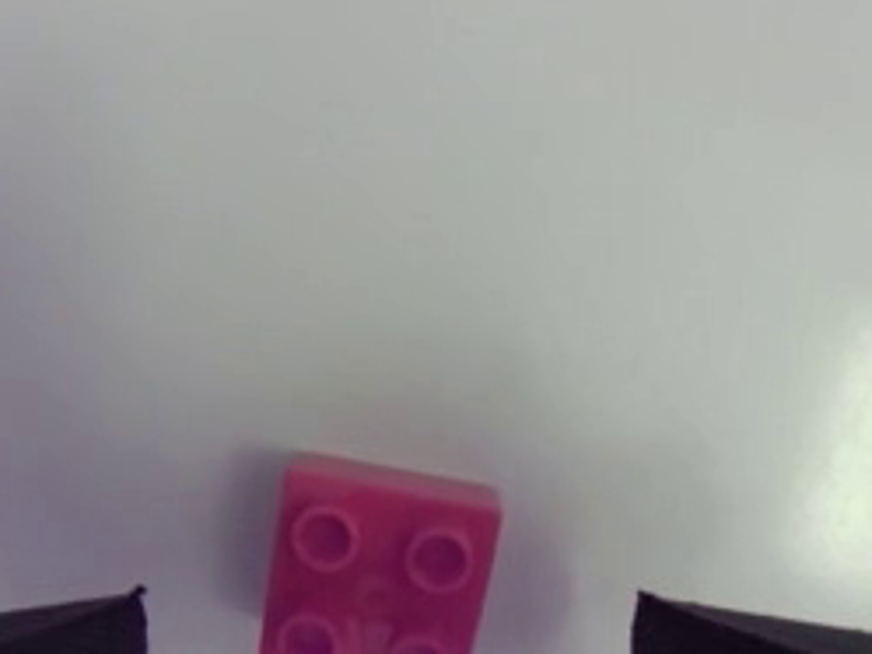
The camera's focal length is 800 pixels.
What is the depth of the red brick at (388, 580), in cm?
11.4
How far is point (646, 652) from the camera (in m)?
0.103
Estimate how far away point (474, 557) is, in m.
0.110
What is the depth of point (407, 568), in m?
0.108
